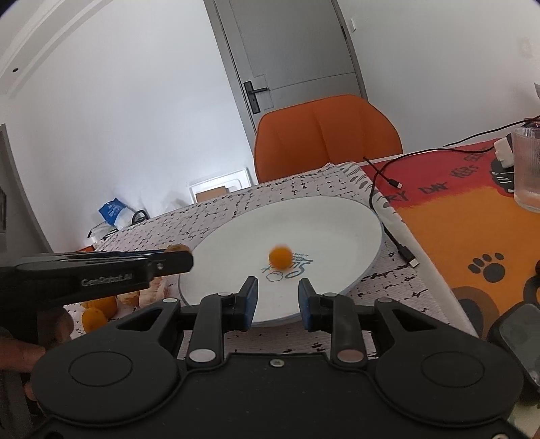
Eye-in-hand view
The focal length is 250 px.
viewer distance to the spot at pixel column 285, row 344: 0.181 m
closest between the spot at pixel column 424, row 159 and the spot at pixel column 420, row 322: the spot at pixel column 420, row 322
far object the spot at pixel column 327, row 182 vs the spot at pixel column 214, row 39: the spot at pixel column 214, row 39
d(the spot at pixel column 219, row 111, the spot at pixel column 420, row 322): 1.803 m
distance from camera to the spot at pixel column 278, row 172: 0.746 m
